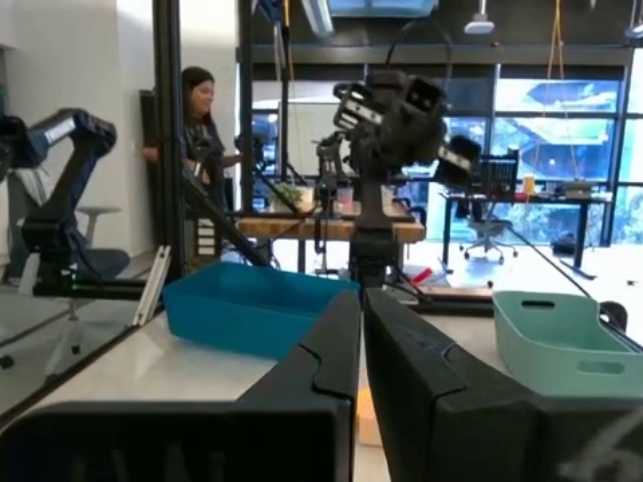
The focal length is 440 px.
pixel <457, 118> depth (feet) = 14.2
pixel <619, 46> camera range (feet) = 13.4
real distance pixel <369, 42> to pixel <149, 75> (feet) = 6.9
